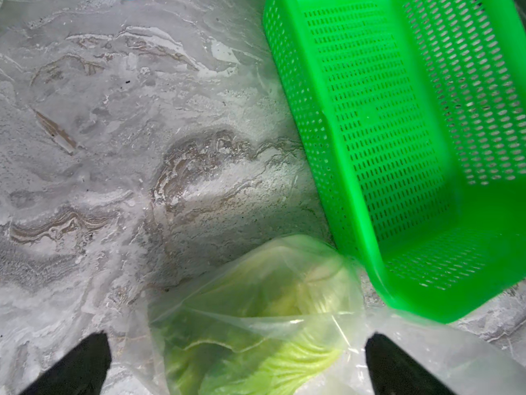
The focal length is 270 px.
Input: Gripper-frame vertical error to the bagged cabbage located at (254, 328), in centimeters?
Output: down: 7.8 centimeters
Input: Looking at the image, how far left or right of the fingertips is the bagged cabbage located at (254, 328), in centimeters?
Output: right: 1.1 centimeters
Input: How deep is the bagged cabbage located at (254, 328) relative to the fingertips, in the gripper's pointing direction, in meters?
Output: approximately 0.072 meters
